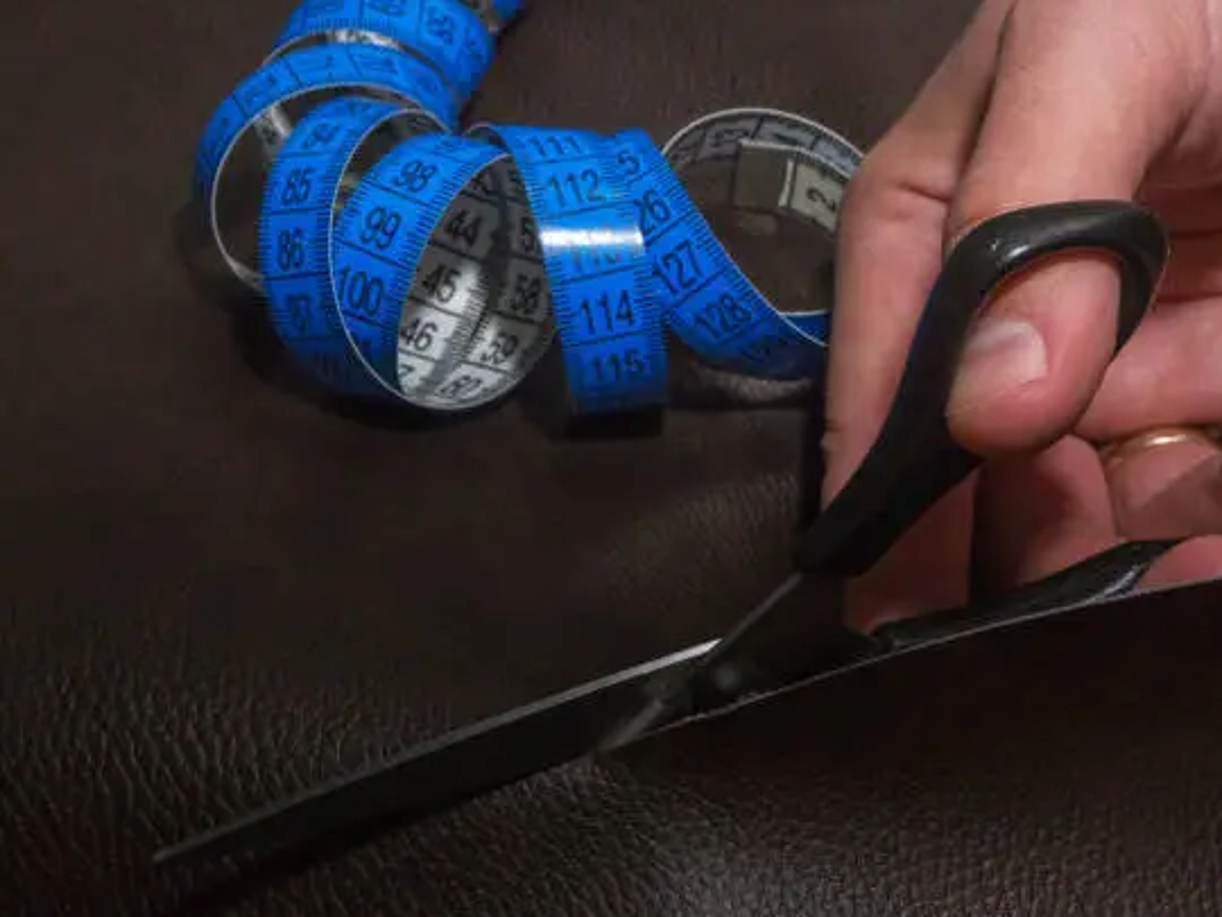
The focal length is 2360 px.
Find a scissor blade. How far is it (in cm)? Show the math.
Position in the image: (449, 764)
Endpoints: (159, 863), (711, 646)
Apparent size = √((711 - 159)² + (863 - 646)²) = 593 px
Physical size ≈ 8.7 cm
Distance from the camera = focal length · physical size / apparent size = 2360 · 8.7 / 593 = 34.6 cm
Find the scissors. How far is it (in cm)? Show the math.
Position in the image: (797, 601)
Endpoints: (164, 863), (1159, 275)
Apparent size = √((1159 - 164)² + (863 - 275)²) = 1156 px
Physical size ≈ 17.0 cm
Distance from the camera = focal length · physical size / apparent size = 2360 · 17.0 / 1156 = 34.7 cm
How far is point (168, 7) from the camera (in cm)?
44.9
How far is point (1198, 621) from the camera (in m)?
0.369
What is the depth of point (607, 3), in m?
0.465
